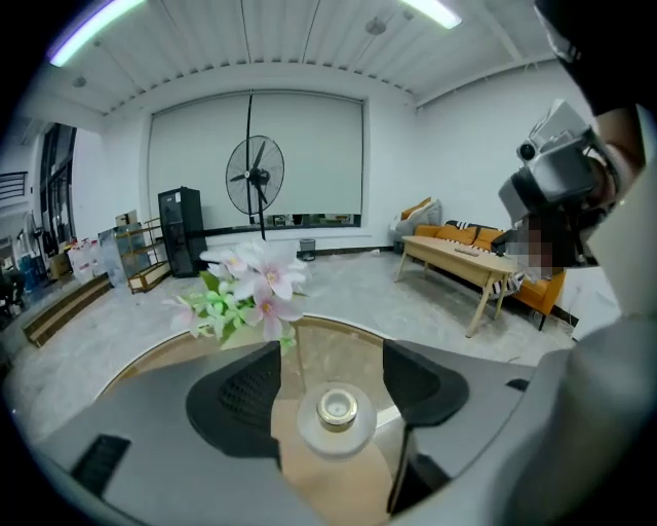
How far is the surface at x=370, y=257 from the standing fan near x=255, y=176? 1.92m
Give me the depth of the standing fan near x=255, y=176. 1.36m
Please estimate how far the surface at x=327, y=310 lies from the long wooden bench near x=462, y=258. 1.01m
